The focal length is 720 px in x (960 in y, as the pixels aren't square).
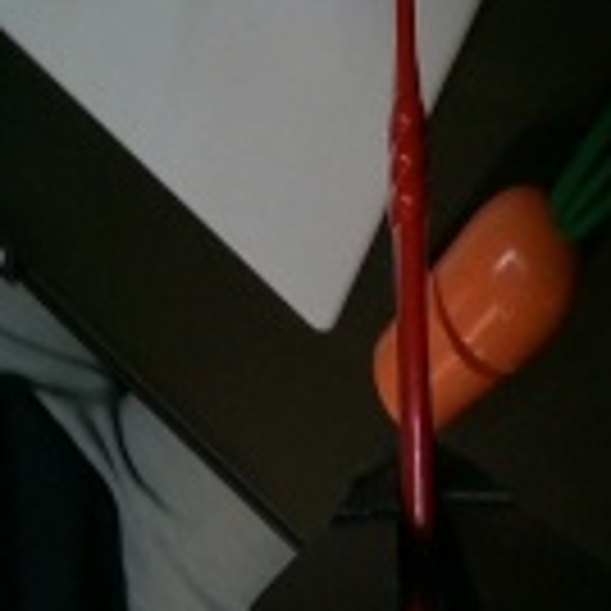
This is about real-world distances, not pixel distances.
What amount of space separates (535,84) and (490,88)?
1.4cm

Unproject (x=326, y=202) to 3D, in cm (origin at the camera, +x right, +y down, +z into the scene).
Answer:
(0.8, -2.6, 25.5)

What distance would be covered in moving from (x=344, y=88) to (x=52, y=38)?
0.406 feet

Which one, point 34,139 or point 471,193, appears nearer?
point 471,193

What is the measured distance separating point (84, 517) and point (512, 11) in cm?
45.3

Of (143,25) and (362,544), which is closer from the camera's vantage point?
(362,544)

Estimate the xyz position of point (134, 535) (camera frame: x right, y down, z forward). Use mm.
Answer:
(-133, 135, 560)

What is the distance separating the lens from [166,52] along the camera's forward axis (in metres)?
0.26

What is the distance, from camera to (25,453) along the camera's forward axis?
550 millimetres

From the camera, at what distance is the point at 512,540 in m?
0.10

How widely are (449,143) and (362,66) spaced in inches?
1.27

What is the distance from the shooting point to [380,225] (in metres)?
0.25

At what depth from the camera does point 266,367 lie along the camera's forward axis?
0.997 feet

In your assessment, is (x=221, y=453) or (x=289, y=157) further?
(x=221, y=453)

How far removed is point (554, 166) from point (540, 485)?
96mm

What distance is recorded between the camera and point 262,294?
288 millimetres

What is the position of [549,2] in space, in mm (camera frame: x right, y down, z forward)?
(66, -61, 194)

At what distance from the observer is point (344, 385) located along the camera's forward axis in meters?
0.29

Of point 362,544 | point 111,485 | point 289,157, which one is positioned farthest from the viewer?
point 111,485

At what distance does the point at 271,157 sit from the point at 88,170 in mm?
92

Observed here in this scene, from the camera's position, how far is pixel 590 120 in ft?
0.66

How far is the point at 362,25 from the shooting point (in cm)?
22.2

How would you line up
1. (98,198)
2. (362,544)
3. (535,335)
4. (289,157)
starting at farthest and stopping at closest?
(98,198)
(289,157)
(535,335)
(362,544)
